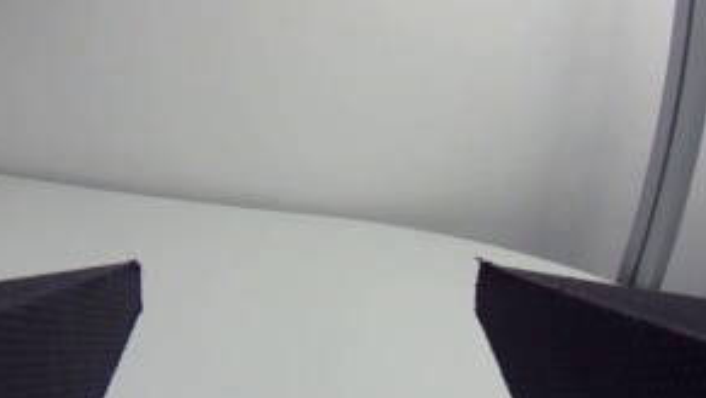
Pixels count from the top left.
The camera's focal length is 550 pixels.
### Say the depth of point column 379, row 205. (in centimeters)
83.6 cm.

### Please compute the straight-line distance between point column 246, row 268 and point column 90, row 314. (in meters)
0.503 m.

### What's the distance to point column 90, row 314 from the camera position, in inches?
3.5 in.

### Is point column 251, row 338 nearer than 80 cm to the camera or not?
Yes.

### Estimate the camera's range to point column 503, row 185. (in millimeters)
862 mm.

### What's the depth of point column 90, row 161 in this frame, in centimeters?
74.1 cm.

